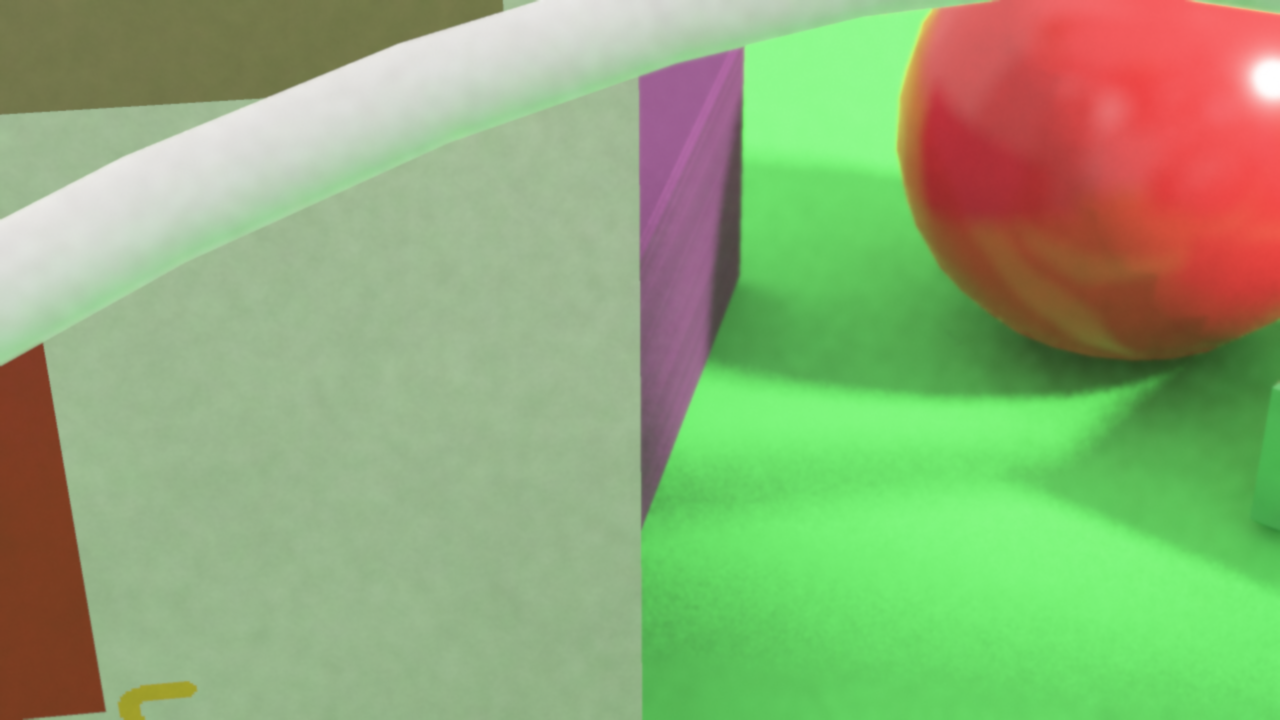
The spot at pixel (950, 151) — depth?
14.4 in
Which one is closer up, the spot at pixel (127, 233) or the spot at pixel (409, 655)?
the spot at pixel (127, 233)
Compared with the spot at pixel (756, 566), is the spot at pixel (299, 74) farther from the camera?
no
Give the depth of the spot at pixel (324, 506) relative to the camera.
10.0 in
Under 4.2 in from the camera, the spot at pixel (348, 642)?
no
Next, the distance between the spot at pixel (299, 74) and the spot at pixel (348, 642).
2.9 in
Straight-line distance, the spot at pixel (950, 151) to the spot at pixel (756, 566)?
3.0 in
